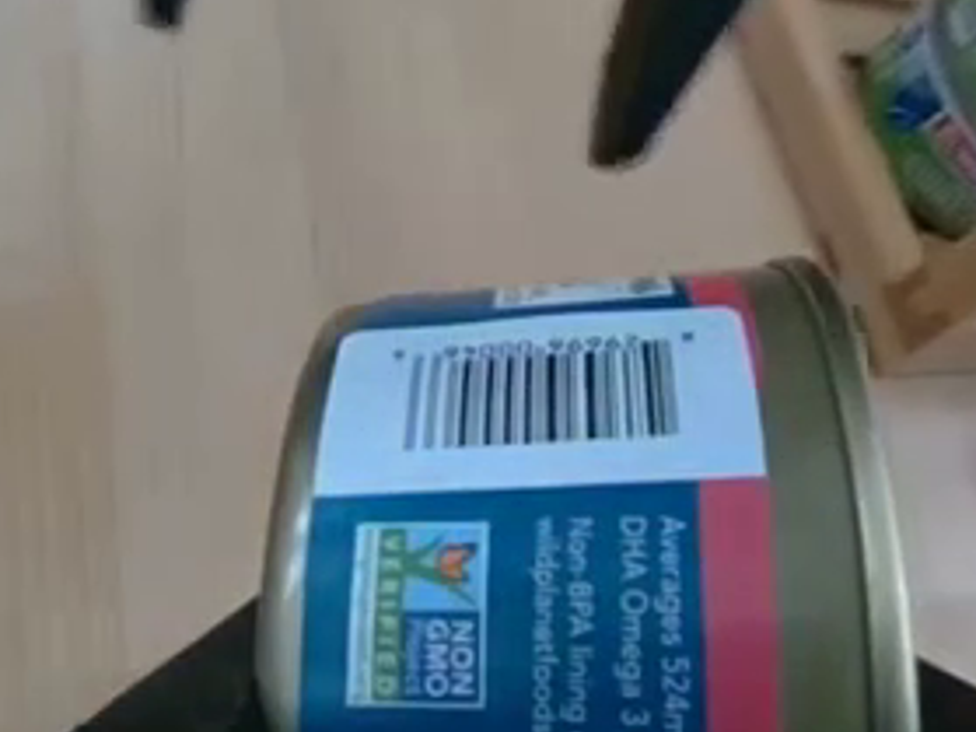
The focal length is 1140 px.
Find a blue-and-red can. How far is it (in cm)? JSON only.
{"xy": [592, 653], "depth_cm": 8.5}
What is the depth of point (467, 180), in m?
0.283
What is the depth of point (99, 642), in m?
0.205
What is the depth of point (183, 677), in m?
0.083
